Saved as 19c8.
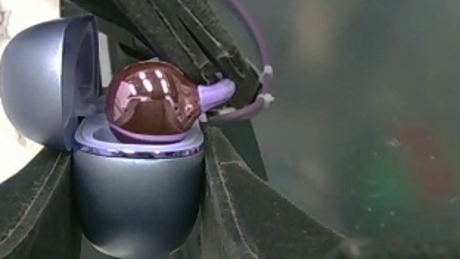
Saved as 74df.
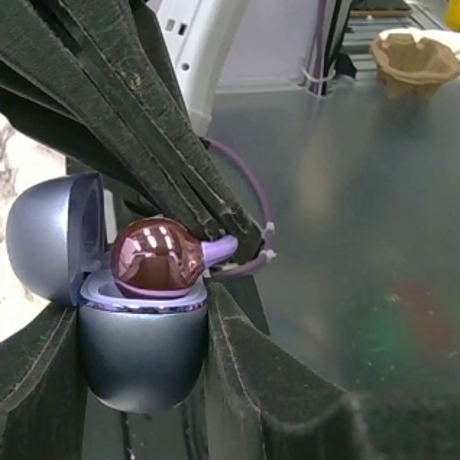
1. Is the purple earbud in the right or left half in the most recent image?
left
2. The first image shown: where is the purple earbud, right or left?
left
